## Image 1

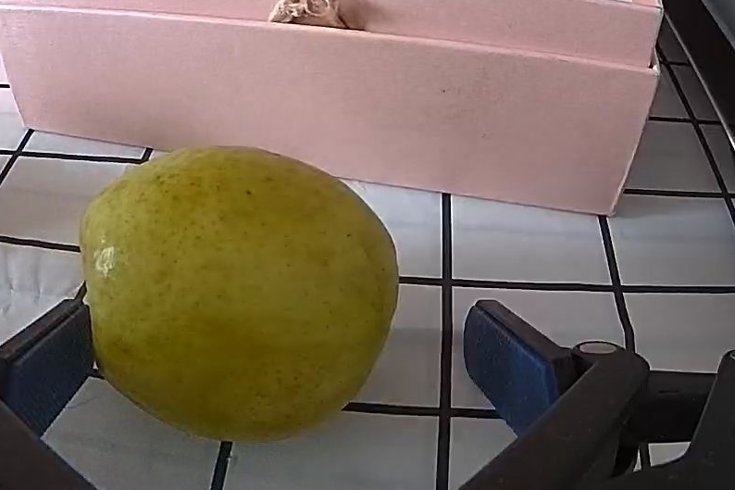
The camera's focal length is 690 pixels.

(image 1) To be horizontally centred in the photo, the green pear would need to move right.
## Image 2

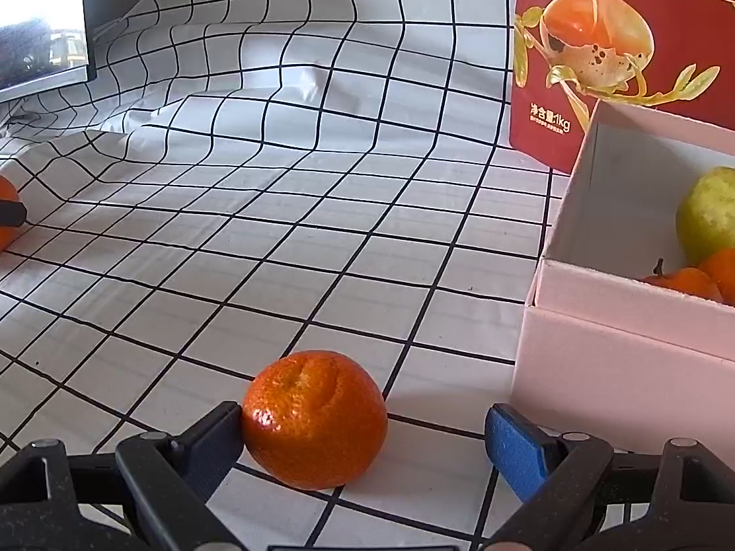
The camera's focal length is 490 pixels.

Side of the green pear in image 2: right.
